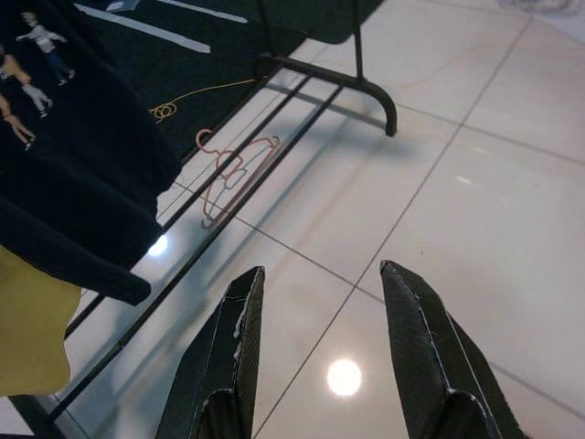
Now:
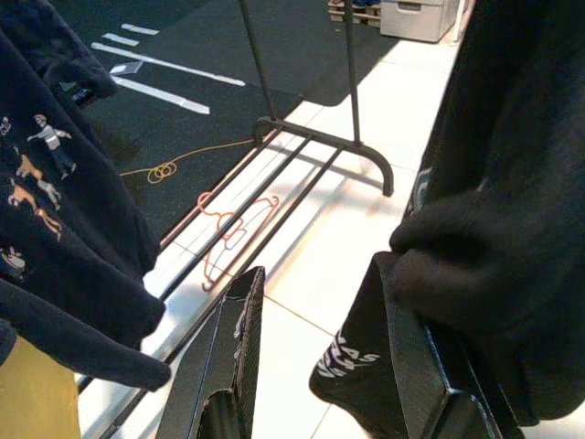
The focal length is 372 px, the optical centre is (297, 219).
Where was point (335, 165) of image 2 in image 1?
[336, 104]
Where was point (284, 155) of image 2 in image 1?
[285, 95]
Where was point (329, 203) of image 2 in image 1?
[330, 143]
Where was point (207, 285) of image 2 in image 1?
[207, 223]
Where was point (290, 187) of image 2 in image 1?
[290, 126]
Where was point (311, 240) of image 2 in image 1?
[310, 180]
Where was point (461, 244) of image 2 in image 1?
on the gripper
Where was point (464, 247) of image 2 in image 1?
on the gripper
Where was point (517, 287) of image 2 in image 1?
on the gripper
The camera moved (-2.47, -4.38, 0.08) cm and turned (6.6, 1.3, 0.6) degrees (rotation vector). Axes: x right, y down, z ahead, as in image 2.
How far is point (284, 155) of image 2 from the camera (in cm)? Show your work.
In image 1: (285, 95)
Lens distortion: small
With the camera's turn undone = (285, 95) rotated by (-6.6, -1.3, -0.6) degrees = (276, 141)
Shift in y = 141 − 155 = -14 px
Pixels from centre = 141 − 219 = -78 px
Depth = (focal length × move down − pixels from centre × move ahead) / shift = (372 × (-4.38) − (-78) × 0.08) / (-14) = (-1629.36 − (-6.24)) / (-14) = -1623.12 / (-14) = 115.9 cm
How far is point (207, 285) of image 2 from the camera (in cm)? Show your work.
In image 1: (207, 223)
Lens distortion: small
With the camera's turn undone = (207, 223) rotated by (-6.6, -1.3, -0.6) degrees = (198, 267)
Shift in y = 267 − 285 = -18 px
Pixels from centre = 267 − 219 = 48 px
Depth = (focal length × move down − pixels from centre × move ahead) / shift = (372 × (-4.38) − 48 × 0.08) / (-18) = (-1629.36 − 3.84) / (-18) = -1633.2 / (-18) = 90.7 cm
